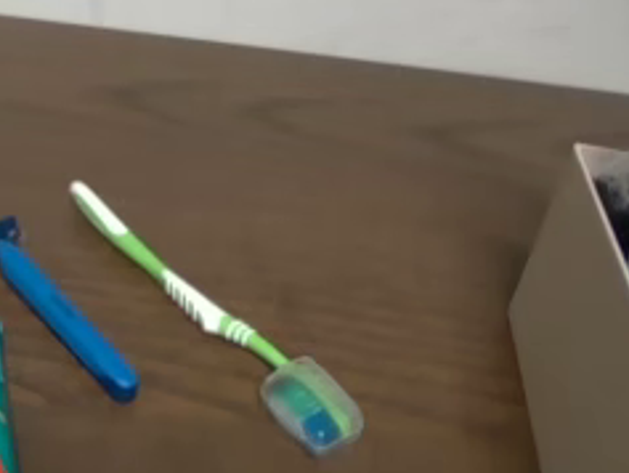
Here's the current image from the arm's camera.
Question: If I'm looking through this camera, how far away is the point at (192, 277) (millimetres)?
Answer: The camera is 392 millimetres from the point at (192, 277).

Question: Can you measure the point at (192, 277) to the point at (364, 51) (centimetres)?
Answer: 29.5 centimetres or so.

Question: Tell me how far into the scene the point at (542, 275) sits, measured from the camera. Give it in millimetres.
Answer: The depth is 377 millimetres.

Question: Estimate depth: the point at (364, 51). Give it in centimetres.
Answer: I'd estimate 62.7 centimetres.

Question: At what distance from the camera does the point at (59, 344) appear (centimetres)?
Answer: Its depth is about 34.1 centimetres.

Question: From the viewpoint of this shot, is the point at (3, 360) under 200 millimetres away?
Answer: no

